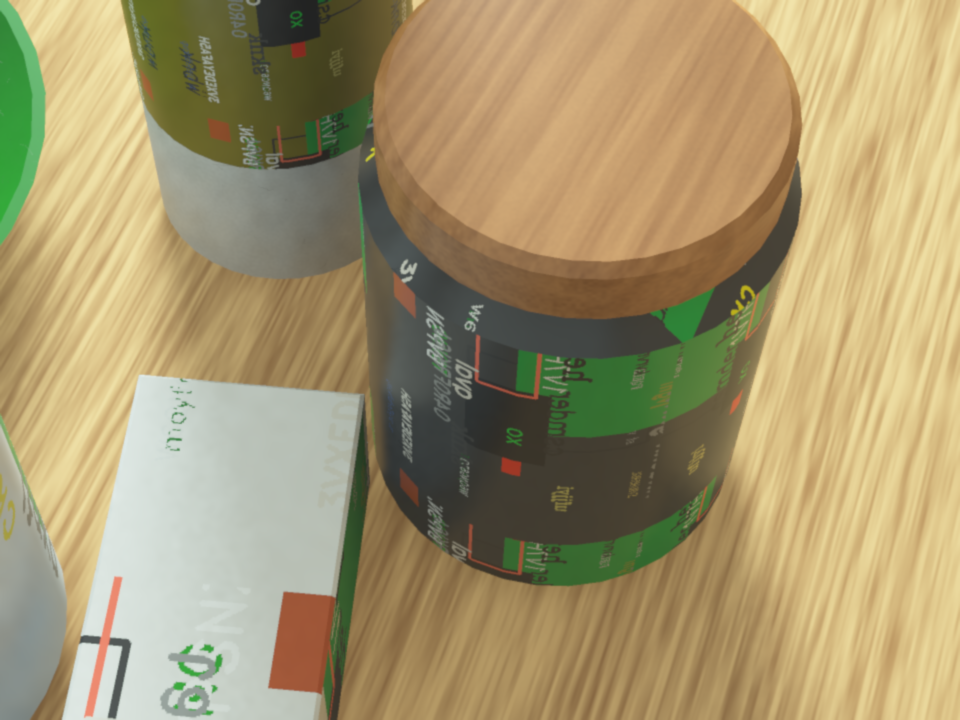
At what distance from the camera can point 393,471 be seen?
1.194ft

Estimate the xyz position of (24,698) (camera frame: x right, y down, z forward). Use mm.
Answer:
(-86, 64, 340)

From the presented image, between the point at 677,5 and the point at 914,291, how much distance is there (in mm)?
132

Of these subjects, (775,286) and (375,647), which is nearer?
(775,286)

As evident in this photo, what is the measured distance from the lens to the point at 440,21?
304 mm

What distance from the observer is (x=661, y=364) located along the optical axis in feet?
0.977

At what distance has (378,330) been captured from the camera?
0.326m

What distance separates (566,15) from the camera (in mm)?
305

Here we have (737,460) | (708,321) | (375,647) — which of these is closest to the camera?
(708,321)

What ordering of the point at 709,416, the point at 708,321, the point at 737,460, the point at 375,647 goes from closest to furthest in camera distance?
the point at 708,321 < the point at 709,416 < the point at 375,647 < the point at 737,460

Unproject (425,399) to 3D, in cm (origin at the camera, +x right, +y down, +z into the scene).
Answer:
(-1.0, 0.7, 32.3)

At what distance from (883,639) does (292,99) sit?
162mm

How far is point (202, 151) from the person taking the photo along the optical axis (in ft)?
1.237

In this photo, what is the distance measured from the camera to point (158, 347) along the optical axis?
1.313 feet

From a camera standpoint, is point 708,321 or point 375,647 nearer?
point 708,321

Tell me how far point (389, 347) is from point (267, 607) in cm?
5.2

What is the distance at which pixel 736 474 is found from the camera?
38.6cm

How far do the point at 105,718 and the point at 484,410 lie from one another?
85 mm

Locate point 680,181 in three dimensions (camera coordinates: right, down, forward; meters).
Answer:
(0.032, -0.028, 0.287)

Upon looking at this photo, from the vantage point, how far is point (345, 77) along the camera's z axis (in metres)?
0.361

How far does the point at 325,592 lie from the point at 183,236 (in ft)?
0.388

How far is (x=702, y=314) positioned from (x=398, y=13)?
0.350 feet
